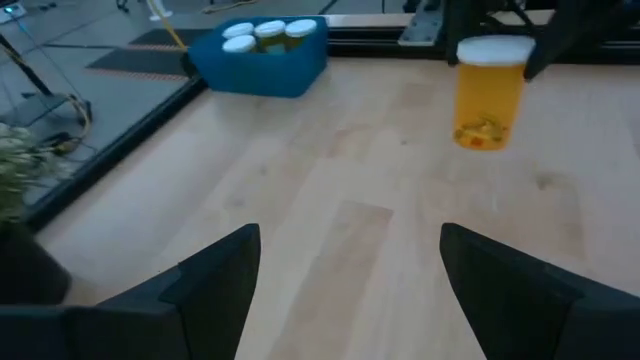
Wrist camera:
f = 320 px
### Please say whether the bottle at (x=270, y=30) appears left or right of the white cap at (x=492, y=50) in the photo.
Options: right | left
left

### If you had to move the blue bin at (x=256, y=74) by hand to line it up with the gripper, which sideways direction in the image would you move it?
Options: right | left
right

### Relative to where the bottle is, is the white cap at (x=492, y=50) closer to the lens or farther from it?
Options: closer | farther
closer

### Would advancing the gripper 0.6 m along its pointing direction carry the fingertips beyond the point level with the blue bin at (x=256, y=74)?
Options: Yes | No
Yes

